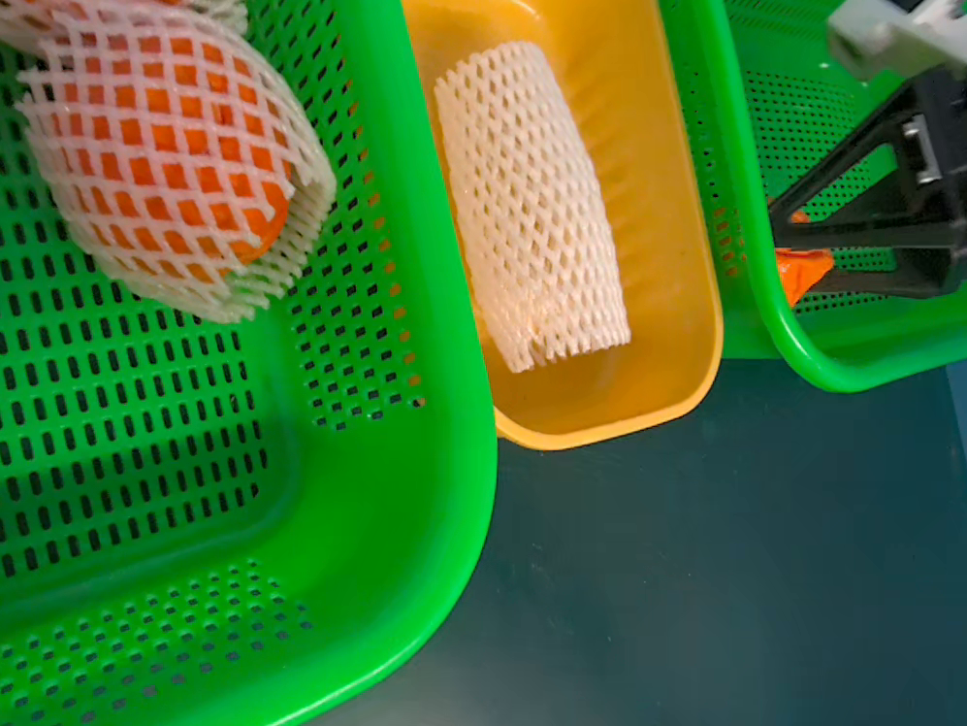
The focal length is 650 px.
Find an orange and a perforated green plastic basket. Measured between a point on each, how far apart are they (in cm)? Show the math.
Orange: at (155, 152), depth ≈ 18.8 cm
Perforated green plastic basket: at (240, 488), depth ≈ 25.7 cm
Offset in the image plane ≈ 10.1 cm
Depth offset = 25.7 - 18.8 = 6.9 cm
Total distance = √(offset in the image plane² + depth offset²) = √(10.1² + 6.9²) = 12.2 cm
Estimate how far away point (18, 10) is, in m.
0.20
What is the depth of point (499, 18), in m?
0.35
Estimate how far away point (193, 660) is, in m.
0.18
